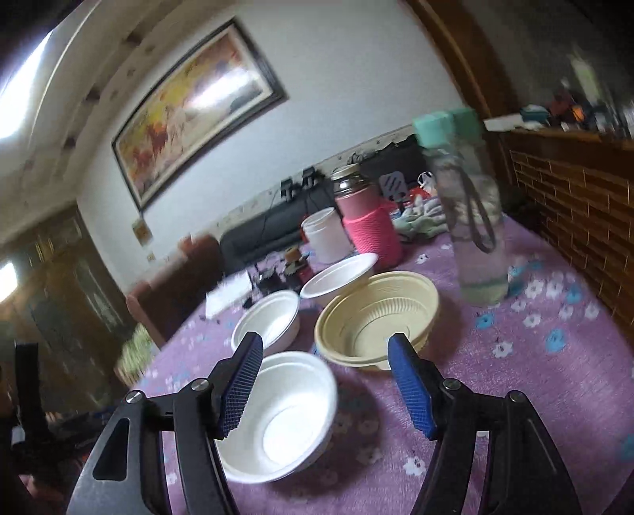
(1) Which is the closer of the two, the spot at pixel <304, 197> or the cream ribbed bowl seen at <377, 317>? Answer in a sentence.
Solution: From the camera's viewpoint, the closer of the spot at pixel <304, 197> and the cream ribbed bowl seen at <377, 317> is the cream ribbed bowl seen at <377, 317>.
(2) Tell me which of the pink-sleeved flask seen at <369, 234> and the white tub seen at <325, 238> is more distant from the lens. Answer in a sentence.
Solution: Between the pink-sleeved flask seen at <369, 234> and the white tub seen at <325, 238>, the one lying at greater depth is the white tub.
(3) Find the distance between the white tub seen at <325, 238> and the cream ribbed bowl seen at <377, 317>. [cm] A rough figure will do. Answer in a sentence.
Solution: The Euclidean distance from the white tub seen at <325, 238> to the cream ribbed bowl seen at <377, 317> measures 26 centimetres.
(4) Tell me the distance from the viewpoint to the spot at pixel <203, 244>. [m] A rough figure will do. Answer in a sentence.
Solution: From where the picture was taken, the spot at pixel <203, 244> is about 1.85 metres away.
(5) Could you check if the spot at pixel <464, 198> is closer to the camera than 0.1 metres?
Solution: no
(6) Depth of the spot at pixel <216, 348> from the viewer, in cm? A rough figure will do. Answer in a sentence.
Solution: From the lens, the spot at pixel <216, 348> is about 45 centimetres away.
